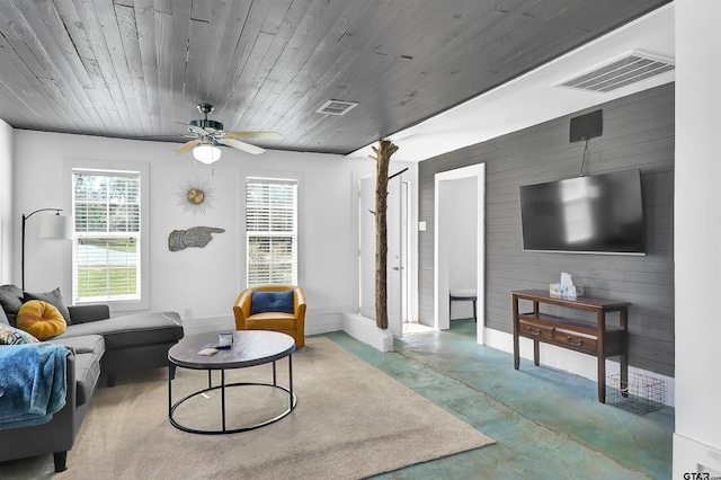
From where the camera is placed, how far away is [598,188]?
3.82 m

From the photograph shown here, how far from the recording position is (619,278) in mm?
3791

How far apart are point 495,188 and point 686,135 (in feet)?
9.90

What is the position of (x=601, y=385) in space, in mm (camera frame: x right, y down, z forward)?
(1895, 1150, 3494)

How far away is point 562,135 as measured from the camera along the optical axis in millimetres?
4316

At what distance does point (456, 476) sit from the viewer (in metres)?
2.43

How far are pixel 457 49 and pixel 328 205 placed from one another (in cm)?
376

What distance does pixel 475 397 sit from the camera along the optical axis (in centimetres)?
361

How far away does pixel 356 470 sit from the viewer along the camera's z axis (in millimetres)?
2473

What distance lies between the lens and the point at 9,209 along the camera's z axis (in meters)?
4.64

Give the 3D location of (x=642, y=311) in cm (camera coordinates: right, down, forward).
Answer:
(229, 58, 360)

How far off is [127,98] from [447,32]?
2.74m

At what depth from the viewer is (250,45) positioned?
8.77 feet

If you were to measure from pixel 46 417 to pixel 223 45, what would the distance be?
230 cm

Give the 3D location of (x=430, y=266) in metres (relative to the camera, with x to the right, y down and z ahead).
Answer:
(1.01, 0.38, 6.34)

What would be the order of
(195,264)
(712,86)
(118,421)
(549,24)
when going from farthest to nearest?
(195,264), (118,421), (549,24), (712,86)

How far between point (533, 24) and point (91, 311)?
15.1ft

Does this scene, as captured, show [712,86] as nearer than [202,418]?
Yes

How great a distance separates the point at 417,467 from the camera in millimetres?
2520

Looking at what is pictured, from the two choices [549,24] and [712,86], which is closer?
[712,86]

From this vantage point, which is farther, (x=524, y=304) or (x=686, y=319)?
(x=524, y=304)

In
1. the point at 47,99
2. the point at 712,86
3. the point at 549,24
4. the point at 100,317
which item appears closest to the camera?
the point at 712,86

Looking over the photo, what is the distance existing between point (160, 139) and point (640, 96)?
495 cm
